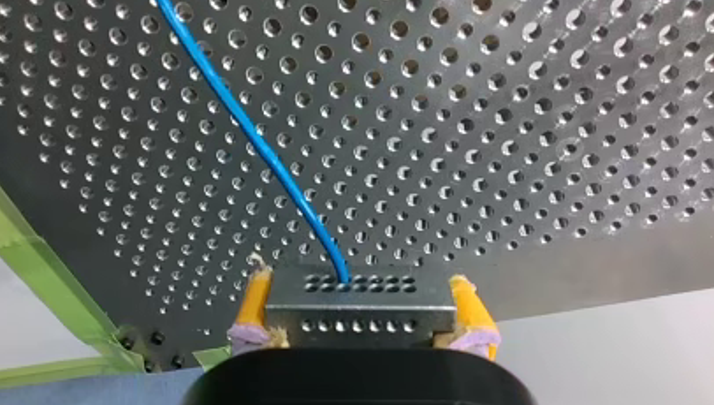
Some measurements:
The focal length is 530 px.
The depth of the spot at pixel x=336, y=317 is 12cm.
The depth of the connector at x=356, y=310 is 12cm.
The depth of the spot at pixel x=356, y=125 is 30cm.
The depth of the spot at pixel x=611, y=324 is 38cm.
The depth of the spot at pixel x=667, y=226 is 32cm.
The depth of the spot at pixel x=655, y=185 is 30cm.
